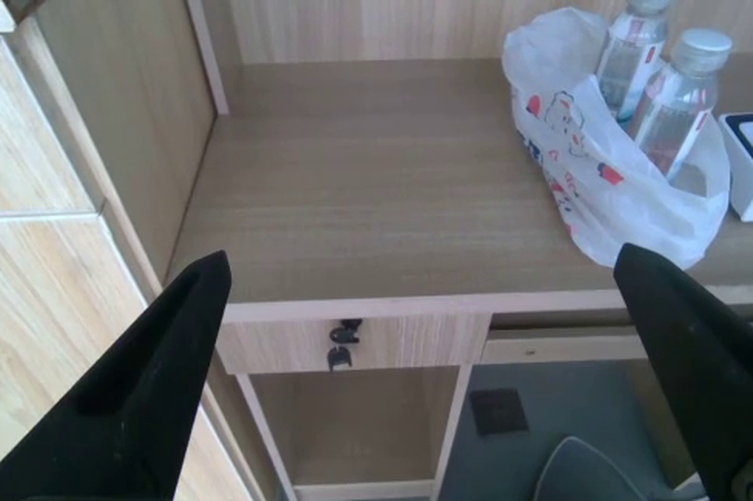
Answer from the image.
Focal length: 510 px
the bottle at (676, 102) width: 0.06 m.
